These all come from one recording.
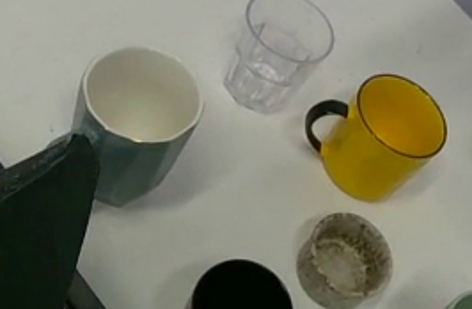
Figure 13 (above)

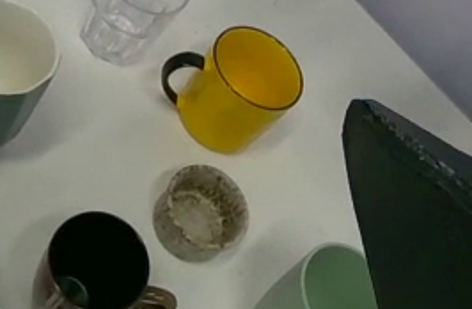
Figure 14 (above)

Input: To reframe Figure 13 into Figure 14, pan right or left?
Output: Right
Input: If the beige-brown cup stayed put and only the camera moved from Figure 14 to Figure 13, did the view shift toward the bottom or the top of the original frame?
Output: The top
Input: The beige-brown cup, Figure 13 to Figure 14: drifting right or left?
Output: Left
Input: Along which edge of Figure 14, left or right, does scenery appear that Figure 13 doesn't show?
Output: Right
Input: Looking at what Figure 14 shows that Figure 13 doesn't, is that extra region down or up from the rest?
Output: Down
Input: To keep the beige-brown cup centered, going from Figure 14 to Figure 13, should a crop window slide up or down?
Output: Down
